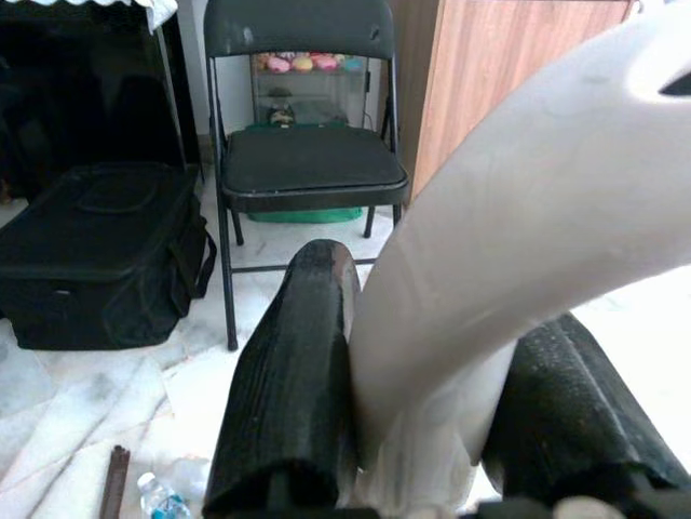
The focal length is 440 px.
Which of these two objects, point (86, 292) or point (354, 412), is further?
point (86, 292)

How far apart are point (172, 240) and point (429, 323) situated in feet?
3.288

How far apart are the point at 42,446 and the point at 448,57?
1.300 meters

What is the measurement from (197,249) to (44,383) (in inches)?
17.08

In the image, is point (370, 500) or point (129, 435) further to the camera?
point (129, 435)

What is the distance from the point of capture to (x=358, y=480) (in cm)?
7.1

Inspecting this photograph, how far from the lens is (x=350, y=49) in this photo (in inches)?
37.53

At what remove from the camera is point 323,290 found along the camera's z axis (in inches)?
2.86

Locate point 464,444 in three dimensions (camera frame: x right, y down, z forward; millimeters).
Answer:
(17, 28, 63)

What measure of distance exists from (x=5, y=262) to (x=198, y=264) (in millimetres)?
401

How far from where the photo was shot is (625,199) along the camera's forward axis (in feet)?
0.152

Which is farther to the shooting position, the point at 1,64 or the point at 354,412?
the point at 1,64

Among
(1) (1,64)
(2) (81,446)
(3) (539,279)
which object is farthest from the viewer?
(1) (1,64)

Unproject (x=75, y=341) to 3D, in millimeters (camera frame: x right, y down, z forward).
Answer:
(-599, 193, 955)

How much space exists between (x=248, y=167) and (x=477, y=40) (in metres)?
0.756

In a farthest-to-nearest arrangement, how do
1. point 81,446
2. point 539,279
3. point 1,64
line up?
point 1,64 > point 81,446 > point 539,279

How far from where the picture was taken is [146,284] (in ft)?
2.946

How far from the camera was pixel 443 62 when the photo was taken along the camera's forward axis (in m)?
1.208

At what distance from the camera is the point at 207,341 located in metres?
1.016

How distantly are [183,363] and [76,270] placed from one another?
29.3cm

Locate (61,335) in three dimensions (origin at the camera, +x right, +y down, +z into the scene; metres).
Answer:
(-0.624, 0.180, 0.947)

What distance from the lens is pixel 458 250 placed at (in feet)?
0.192

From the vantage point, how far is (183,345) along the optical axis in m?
1.004
